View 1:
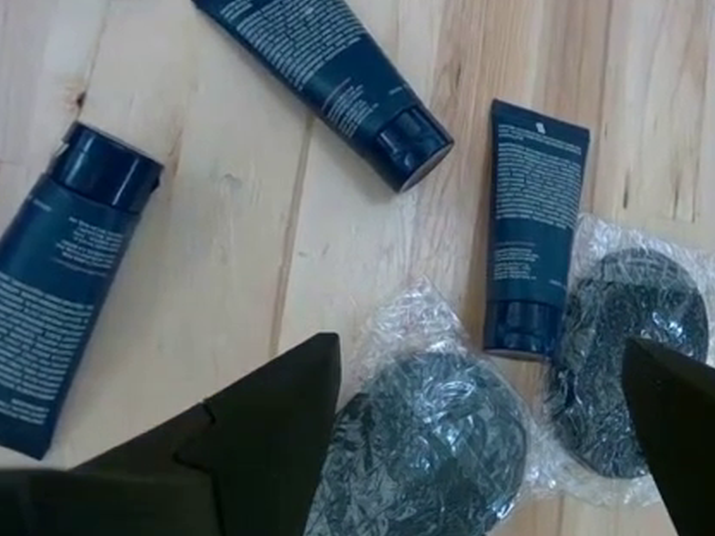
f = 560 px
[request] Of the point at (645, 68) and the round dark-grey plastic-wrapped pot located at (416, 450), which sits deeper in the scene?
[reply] The point at (645, 68)
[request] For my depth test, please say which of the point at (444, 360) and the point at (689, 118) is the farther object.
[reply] The point at (689, 118)
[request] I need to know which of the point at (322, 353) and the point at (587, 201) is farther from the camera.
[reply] The point at (587, 201)
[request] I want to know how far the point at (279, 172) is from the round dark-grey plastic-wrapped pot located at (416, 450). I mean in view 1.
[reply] 11.3cm
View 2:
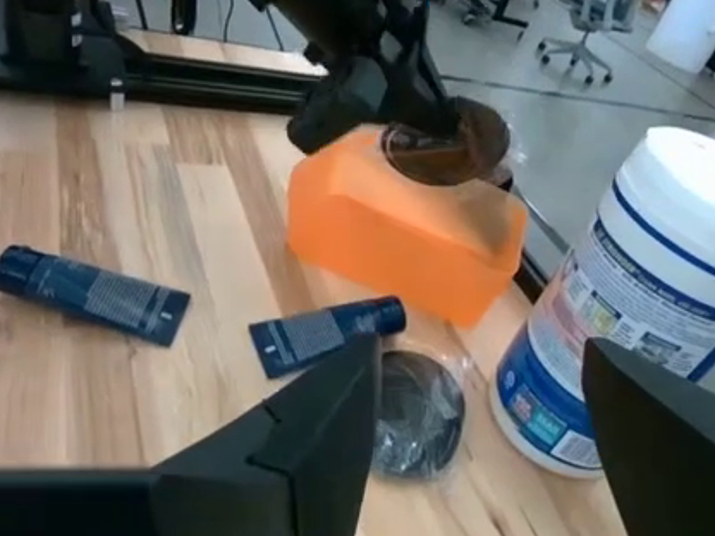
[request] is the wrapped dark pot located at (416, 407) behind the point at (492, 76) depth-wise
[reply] Nope
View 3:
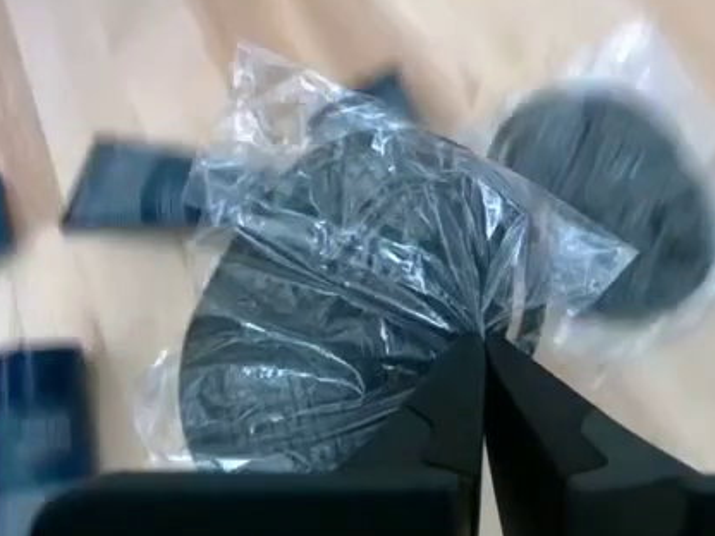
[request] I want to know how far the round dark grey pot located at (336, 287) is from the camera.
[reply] 12.9cm
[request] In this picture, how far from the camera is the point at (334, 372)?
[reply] 12.5cm
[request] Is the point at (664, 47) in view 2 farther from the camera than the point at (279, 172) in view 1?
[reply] Yep
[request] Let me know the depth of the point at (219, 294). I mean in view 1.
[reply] 20.6cm
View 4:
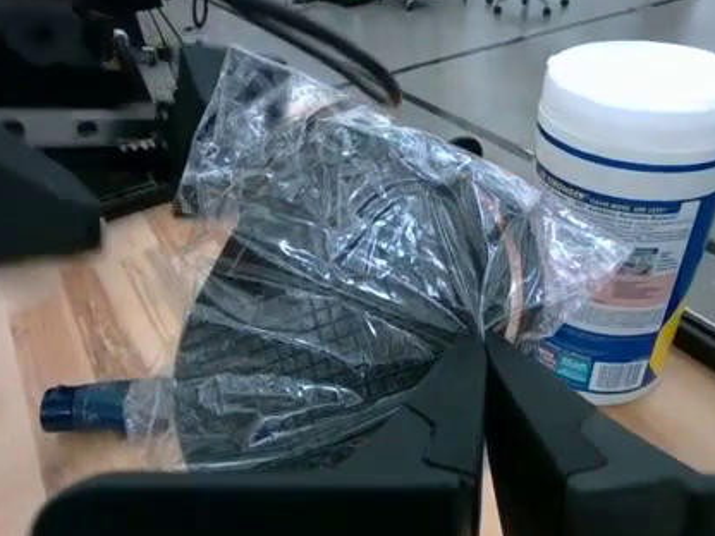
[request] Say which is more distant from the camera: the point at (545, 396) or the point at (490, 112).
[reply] The point at (490, 112)
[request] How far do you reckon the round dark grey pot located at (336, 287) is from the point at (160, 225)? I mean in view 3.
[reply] 13.0cm
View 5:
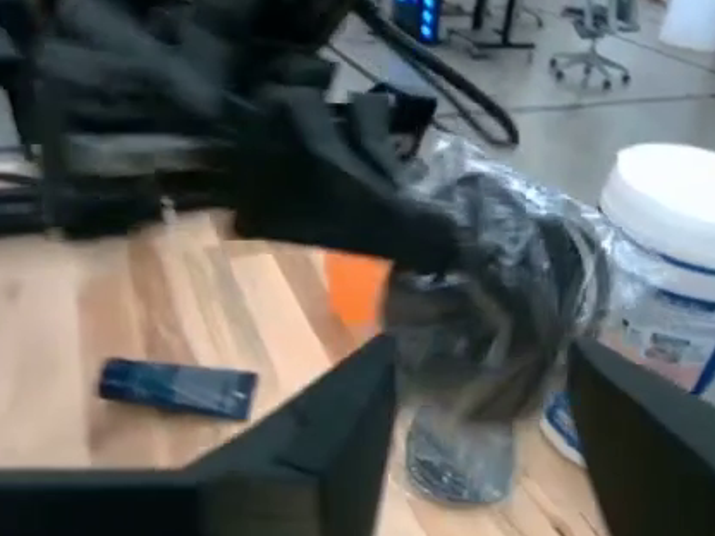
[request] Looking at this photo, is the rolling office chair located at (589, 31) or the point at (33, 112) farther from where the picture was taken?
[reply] The rolling office chair located at (589, 31)
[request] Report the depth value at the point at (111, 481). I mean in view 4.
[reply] 3.8cm
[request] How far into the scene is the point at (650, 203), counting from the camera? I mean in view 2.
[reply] 26.1cm
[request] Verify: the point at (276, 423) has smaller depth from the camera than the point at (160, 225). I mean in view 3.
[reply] Yep
